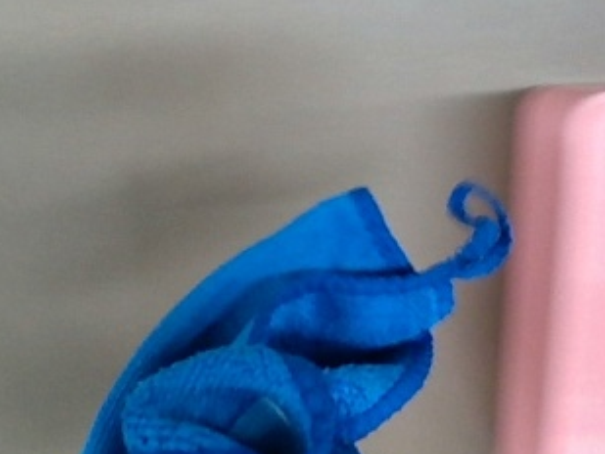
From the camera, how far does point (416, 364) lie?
0.610 ft

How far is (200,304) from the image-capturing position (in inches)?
7.13

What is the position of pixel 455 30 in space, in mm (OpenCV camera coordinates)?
(71, -92, 350)

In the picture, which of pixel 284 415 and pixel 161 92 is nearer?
pixel 284 415

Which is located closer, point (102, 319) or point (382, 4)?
point (382, 4)

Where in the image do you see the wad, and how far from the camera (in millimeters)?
[265, 425], 153 millimeters

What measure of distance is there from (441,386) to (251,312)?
0.820 ft

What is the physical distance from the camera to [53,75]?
14.04 inches

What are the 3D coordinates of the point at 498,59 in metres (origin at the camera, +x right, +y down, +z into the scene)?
(0.092, -0.079, 0.354)

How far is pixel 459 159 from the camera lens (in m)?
0.368

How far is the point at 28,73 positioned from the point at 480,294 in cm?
24.5

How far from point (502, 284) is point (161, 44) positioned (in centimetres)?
20.5

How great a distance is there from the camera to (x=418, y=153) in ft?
1.205

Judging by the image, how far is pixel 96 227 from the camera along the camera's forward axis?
379mm

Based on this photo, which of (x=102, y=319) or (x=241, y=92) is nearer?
(x=241, y=92)

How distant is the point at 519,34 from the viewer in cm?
35.0

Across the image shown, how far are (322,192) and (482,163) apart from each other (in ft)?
0.262

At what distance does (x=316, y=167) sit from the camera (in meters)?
0.370
